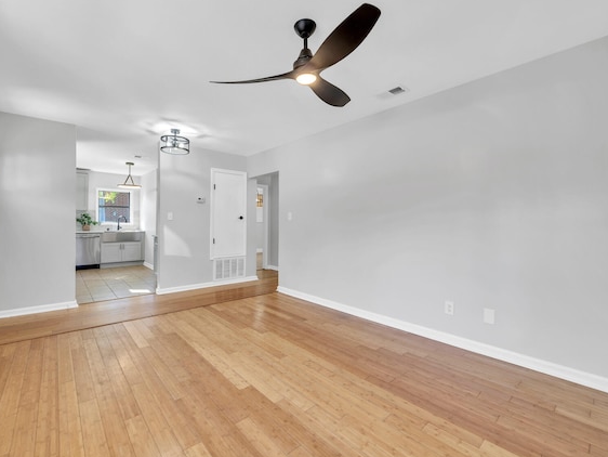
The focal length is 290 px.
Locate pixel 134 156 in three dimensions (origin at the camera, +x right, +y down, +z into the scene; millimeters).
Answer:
(-3347, -1421, 5633)

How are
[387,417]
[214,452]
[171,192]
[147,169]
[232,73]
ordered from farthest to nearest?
[147,169], [171,192], [232,73], [387,417], [214,452]

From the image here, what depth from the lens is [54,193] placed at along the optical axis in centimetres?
372

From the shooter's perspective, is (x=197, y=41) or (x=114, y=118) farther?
(x=114, y=118)

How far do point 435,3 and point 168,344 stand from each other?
3.38 meters

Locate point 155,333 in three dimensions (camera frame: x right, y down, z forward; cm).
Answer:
(-157, 110, 303)

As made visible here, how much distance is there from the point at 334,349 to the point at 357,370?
16.0 inches

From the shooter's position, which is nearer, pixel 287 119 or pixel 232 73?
pixel 232 73

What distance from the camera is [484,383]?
7.26ft

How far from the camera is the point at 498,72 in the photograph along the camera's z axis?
2.55 m

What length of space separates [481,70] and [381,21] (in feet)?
3.95

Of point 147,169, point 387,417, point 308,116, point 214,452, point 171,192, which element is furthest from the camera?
point 147,169

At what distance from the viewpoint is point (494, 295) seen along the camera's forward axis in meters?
2.60

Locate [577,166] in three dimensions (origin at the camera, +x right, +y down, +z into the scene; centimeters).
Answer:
(205, -47, 222)

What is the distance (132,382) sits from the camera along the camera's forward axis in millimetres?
2109

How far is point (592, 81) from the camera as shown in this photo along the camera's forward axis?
2152mm

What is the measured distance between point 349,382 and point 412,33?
255 cm

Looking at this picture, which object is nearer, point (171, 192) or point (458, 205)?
point (458, 205)

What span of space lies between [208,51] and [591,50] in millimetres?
2843

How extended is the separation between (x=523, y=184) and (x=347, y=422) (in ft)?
7.55

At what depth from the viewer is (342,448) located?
1553 mm

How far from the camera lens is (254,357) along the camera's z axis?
252 centimetres

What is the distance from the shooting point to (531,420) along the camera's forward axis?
1.82 metres
